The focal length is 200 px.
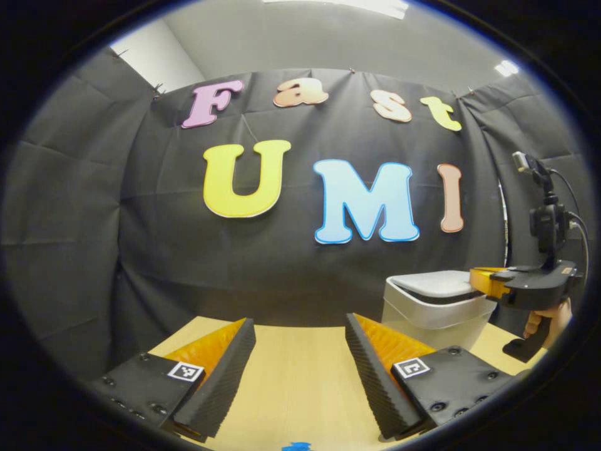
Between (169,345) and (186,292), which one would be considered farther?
(186,292)

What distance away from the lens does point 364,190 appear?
28.16 inches

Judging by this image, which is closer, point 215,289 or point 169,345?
point 169,345

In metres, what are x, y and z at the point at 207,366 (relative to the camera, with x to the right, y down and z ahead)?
(-0.046, 0.079, 0.068)

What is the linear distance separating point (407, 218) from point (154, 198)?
1058 millimetres

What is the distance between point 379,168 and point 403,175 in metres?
0.11

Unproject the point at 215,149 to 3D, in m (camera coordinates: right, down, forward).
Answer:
(-0.344, -0.357, 0.716)

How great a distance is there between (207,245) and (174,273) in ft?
0.69

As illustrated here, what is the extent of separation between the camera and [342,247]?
700mm

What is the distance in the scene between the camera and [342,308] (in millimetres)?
706

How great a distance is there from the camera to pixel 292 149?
741 mm

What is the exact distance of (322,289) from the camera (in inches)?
27.78

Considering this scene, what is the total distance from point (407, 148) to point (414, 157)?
6.0cm

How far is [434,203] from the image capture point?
724 mm

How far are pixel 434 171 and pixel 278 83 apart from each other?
901mm

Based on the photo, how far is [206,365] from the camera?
68 millimetres

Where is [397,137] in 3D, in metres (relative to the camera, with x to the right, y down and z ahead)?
(0.449, -0.462, 0.765)

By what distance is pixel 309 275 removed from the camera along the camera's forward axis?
0.71m

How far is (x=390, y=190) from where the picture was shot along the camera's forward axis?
0.72m

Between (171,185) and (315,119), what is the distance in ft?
2.28

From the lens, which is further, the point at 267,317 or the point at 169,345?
the point at 267,317
